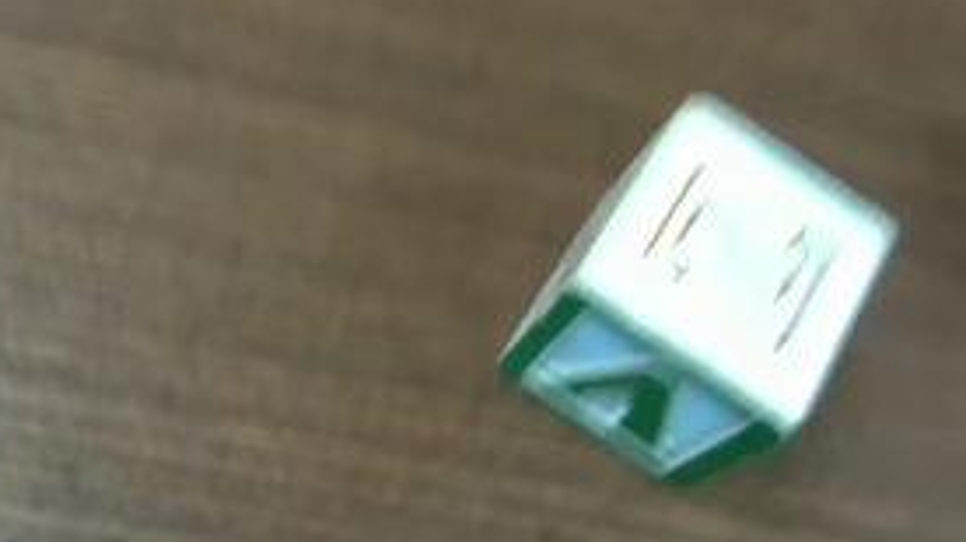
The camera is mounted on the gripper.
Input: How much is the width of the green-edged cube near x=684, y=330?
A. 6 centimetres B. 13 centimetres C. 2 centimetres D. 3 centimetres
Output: D
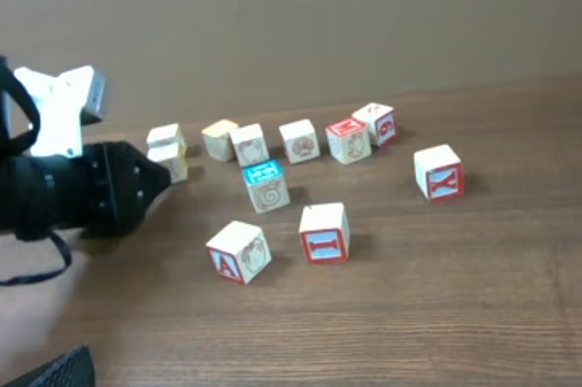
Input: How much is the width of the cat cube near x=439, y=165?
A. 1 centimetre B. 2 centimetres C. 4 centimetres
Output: C
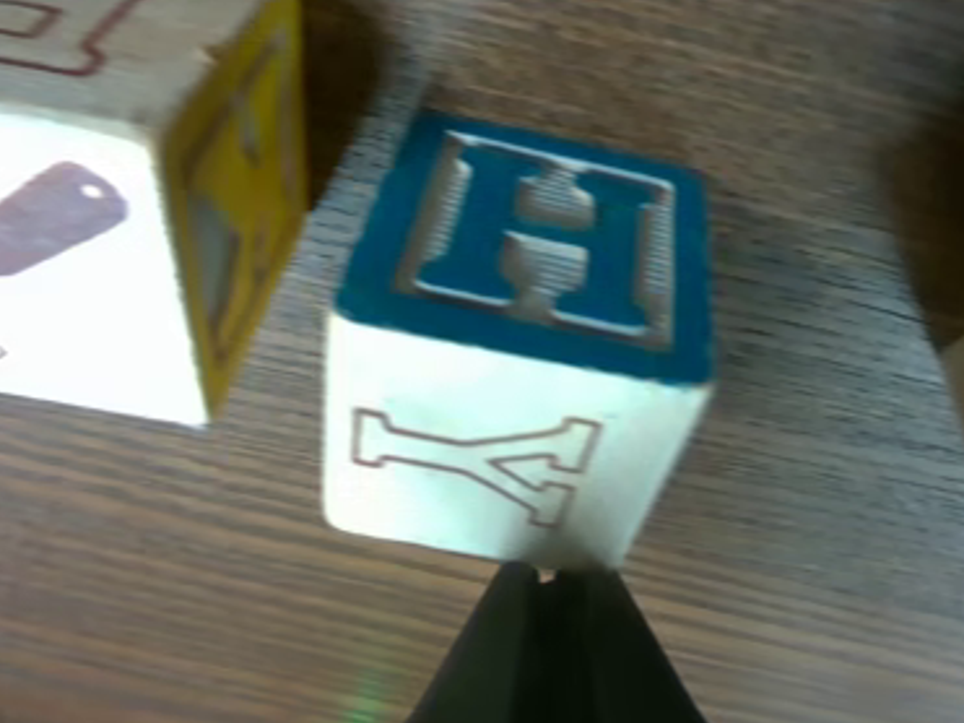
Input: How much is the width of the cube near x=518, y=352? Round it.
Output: 3 centimetres
